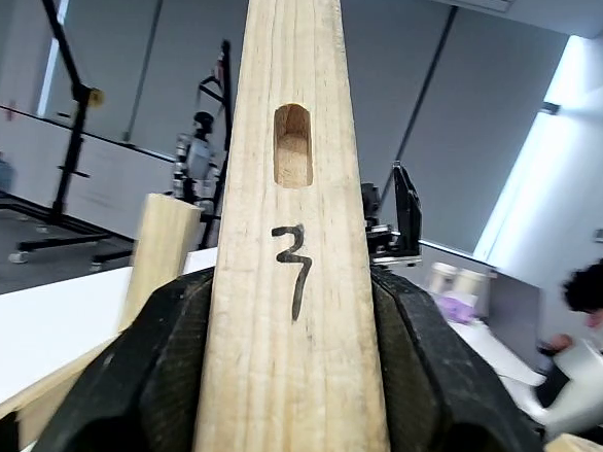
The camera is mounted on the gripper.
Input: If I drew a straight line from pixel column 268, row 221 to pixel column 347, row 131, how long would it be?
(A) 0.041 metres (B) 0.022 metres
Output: (A)
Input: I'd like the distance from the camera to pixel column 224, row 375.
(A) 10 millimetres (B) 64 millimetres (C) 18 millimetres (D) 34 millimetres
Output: (B)
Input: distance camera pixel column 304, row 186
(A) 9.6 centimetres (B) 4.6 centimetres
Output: (A)
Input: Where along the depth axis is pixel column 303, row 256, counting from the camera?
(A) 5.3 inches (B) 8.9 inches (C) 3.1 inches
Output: (C)
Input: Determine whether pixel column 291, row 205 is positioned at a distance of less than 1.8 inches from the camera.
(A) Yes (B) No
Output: (B)
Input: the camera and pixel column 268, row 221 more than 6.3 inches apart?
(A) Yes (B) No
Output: (B)
